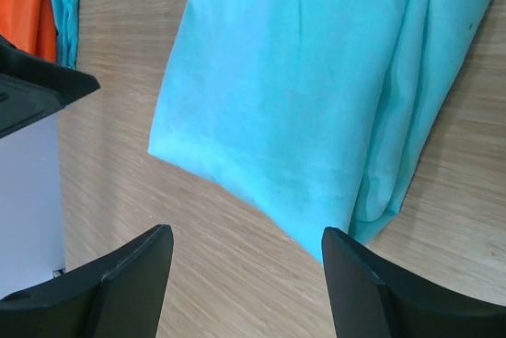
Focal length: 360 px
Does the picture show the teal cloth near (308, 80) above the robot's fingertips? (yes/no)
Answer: Yes.
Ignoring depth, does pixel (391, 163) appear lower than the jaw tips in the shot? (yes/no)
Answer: No.
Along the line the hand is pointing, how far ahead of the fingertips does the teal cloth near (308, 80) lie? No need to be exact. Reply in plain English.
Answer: Moving straight along its axis, the tool tip reaches the level of the teal cloth near (308, 80) after 0.10 metres.
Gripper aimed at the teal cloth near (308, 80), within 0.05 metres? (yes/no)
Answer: yes
